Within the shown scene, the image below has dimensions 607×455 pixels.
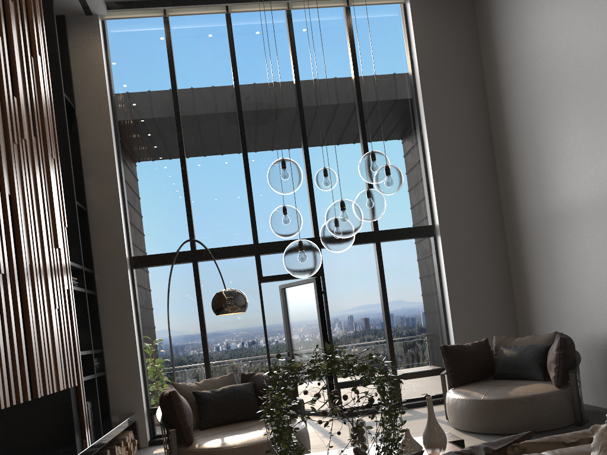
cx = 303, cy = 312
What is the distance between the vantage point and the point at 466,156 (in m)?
7.37

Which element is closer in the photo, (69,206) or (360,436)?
(360,436)

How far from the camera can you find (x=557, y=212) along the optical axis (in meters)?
6.14

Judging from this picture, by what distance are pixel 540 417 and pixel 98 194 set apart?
19.3 ft

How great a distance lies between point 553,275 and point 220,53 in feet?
17.7

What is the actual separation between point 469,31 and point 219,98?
12.2 ft

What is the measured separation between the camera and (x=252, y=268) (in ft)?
23.8

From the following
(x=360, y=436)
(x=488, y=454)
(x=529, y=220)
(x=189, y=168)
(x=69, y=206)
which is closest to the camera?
(x=488, y=454)

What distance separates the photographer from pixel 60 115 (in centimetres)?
632

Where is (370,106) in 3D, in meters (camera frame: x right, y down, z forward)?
(0.98, -2.97, 7.52)

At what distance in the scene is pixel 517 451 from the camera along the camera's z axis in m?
1.79

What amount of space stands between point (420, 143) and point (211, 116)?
300 cm

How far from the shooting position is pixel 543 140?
6.25m

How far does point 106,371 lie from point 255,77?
455cm

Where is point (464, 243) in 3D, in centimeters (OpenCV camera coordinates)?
(227, -96, 731)

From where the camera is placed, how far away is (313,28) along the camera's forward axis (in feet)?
24.5

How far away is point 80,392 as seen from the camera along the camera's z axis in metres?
5.17

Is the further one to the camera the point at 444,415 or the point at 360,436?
the point at 444,415

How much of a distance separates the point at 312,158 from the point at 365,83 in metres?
1.36

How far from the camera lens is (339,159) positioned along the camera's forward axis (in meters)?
7.44

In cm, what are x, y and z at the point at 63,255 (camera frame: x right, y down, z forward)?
(-238, -56, 514)

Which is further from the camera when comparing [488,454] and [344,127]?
[344,127]

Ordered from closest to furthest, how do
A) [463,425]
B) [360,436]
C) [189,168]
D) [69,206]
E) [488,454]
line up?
1. [488,454]
2. [360,436]
3. [463,425]
4. [69,206]
5. [189,168]
